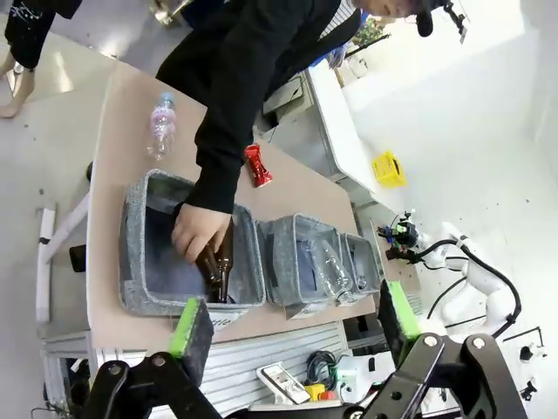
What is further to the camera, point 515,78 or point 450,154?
point 450,154

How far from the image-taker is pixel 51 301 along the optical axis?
0.98 metres

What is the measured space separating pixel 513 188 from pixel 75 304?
400.8cm

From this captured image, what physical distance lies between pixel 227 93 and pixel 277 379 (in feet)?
2.40

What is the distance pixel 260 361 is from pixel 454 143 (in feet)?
10.51

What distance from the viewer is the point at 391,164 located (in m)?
2.48

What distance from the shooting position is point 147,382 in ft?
0.28

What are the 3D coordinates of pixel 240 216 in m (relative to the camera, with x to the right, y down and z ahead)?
(-0.087, 0.006, 0.699)

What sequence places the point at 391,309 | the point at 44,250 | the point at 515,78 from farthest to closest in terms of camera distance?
the point at 515,78 → the point at 44,250 → the point at 391,309

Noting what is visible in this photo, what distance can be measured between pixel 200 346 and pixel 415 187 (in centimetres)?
399.3

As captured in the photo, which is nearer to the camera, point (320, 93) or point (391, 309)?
point (391, 309)

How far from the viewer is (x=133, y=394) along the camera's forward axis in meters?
0.09

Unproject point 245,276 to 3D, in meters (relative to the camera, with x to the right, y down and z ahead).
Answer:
(-0.073, 0.133, 0.668)

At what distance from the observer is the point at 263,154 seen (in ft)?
3.25

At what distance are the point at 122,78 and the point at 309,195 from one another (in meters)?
0.77

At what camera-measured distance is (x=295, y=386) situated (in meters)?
0.80

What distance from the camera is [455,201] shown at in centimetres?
335.5

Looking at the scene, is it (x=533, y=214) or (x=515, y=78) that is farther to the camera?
(x=533, y=214)

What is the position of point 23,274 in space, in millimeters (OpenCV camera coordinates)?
(-973, 229, 908)

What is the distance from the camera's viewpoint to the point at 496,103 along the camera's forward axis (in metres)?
2.36

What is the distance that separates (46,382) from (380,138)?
2937mm

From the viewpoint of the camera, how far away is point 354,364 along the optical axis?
108.7cm

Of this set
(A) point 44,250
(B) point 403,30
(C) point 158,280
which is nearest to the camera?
(C) point 158,280
